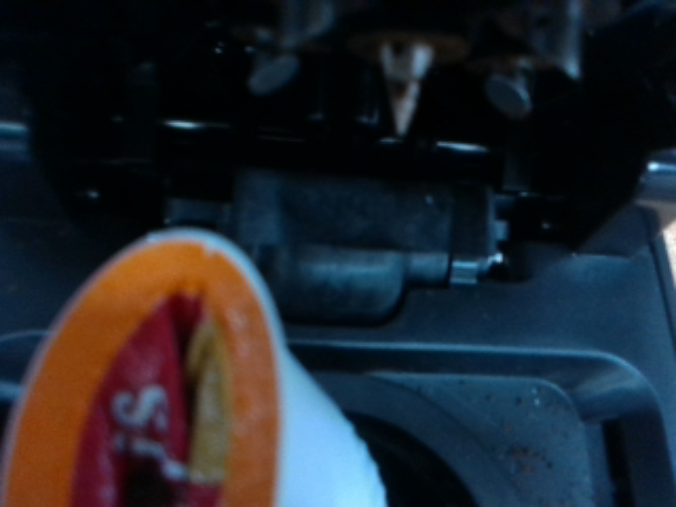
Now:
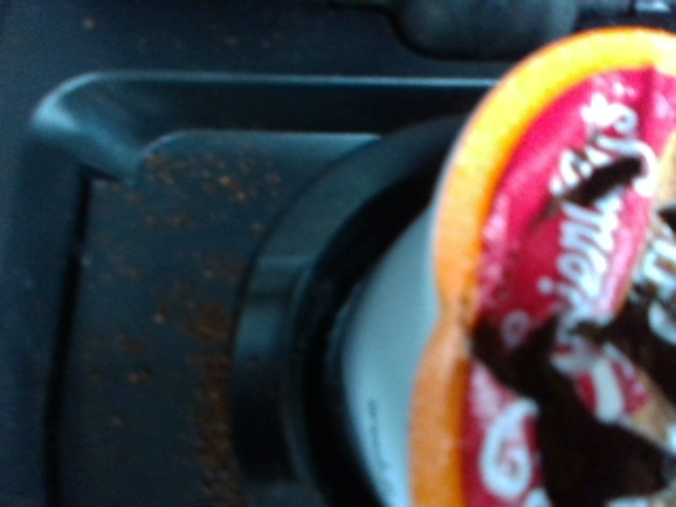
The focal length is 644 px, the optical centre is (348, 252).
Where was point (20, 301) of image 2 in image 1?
out of view
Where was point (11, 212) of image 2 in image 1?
out of view
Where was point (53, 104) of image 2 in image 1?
out of view
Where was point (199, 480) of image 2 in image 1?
out of view
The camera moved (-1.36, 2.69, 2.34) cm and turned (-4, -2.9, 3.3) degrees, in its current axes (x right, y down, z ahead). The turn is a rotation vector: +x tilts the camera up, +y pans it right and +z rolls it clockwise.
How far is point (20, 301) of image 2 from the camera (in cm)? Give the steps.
Match in image 1: out of view, so can't triangulate
Depth ≈ 6.5 cm
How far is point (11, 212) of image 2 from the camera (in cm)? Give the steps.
Match in image 1: out of view, so can't triangulate
Depth ≈ 6.6 cm
